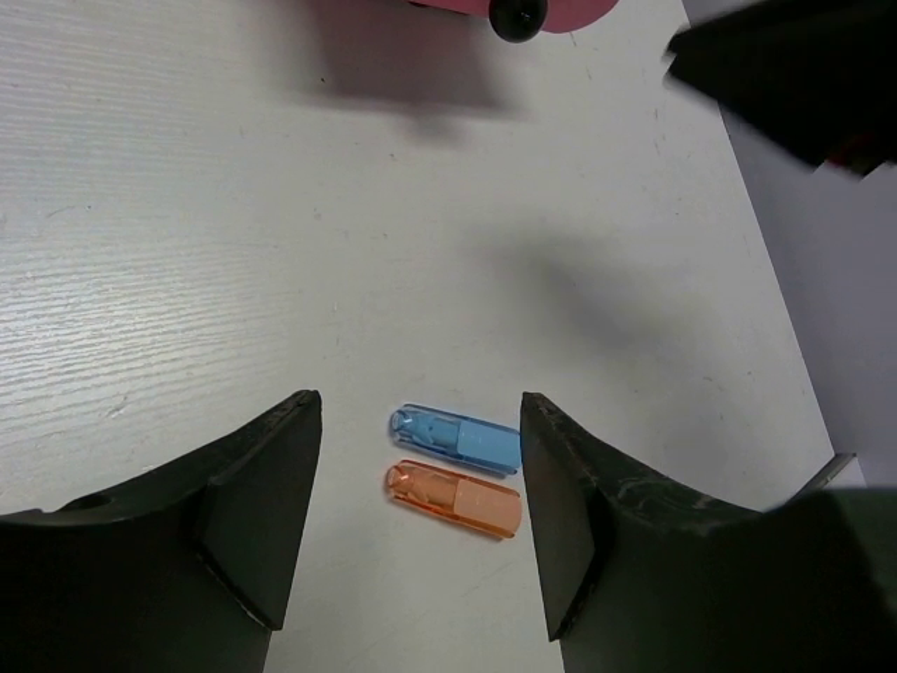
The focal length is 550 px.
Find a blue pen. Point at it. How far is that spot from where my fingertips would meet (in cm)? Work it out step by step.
Where the fingertips would meet: at (418, 403), depth: about 14.9 cm
Blue pen: at (466, 440), depth: about 29.9 cm
Ahead = object depth - fingertip depth = 29.9 - 14.9 = 15.0 cm
Right of the fingertips: about 2.1 cm
Down from the fingertips: about 3.7 cm
Total distance = sqrt(ahead^2 + right^2 + down^2) = sqrt(15.0^2 + 2.1^2 + 3.7^2) = 15.6 cm
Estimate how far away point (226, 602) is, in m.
0.086
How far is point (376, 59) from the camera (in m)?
0.342
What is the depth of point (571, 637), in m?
0.090
